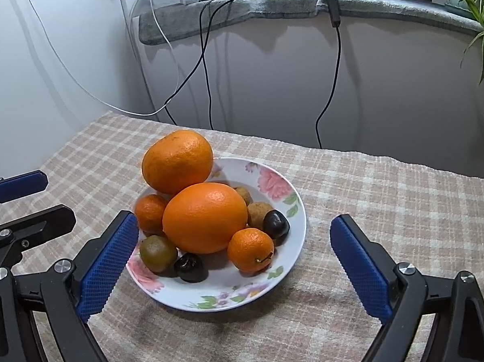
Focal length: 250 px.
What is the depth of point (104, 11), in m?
0.472
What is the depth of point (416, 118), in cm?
36.5
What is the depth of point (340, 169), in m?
0.293
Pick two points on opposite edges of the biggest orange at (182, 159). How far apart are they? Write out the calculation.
True span ≈ 7.3 cm
Opposite edges: (144, 178), (210, 146)
Apparent span = √((210 - 144)² + (178 - 146)²) = 73 px
